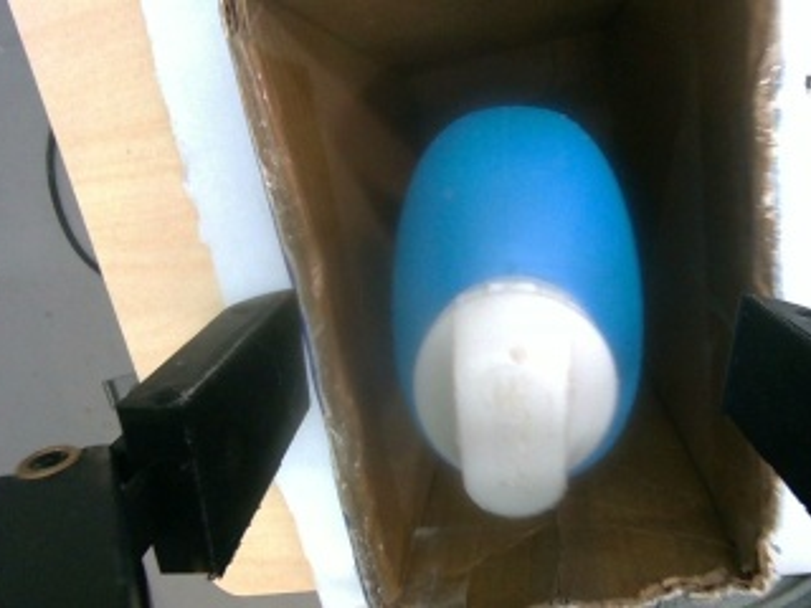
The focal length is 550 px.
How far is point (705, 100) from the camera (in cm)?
12.4
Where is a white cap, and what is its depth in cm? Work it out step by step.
Position in the image: (515, 378)
Edge pixels: (438, 316), (581, 459)
Span in the image = sqrt((581 - 438)^2 + (459 - 316)^2) = 202 px
Real span ≈ 3.2 cm
Distance = focal length * real span / span in the image = 550 * 3.2 / 202 = 8.7 cm
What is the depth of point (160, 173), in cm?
30.6
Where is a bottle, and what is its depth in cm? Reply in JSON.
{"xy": [518, 297], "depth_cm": 8.6}
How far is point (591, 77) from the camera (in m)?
0.244
